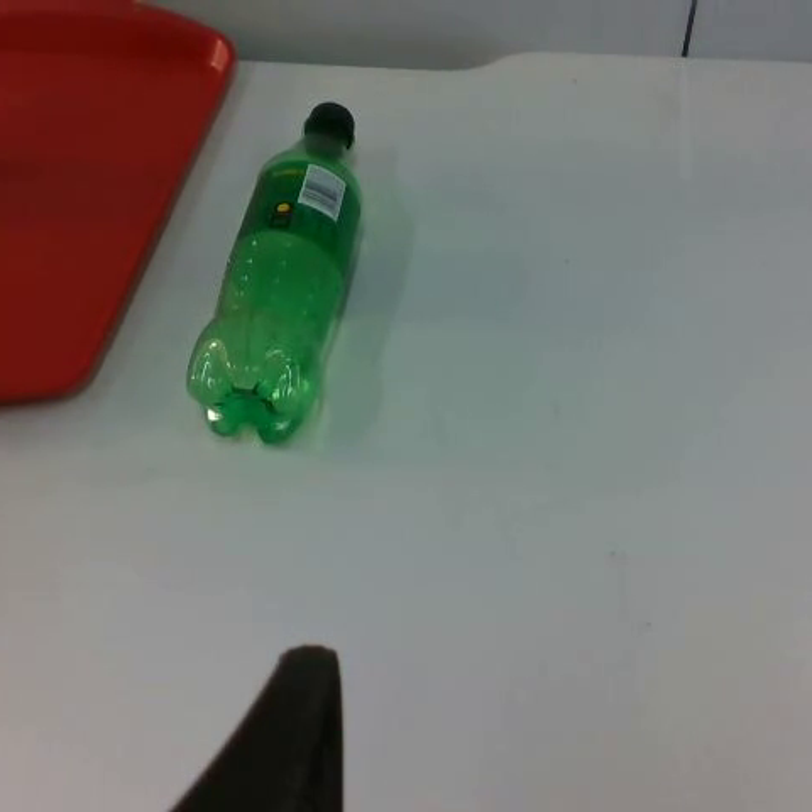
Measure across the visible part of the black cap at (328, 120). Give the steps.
True span ≈ 2.7 cm
Edge pixels: (311, 115), (354, 129)
Span in pixels = √((354 - 311)² + (129 - 115)²) = 45 px
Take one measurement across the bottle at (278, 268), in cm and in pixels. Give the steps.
True span ≈ 6.2 cm
Edge pixels: (230, 256), (346, 287)
Span in pixels = √((346 - 230)² + (287 - 256)²) = 120 px
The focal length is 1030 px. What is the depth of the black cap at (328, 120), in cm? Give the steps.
Distance from the camera = focal length · true span / span in pixels = 1030 · 2.7 / 45 = 61.8 cm
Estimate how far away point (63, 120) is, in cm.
69.4
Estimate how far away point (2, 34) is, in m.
0.744
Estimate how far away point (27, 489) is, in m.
0.496
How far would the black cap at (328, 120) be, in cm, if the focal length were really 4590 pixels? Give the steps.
Distance from the camera = focal length · true span / span in pixels = 4590 · 2.7 / 45 = 275.4 cm
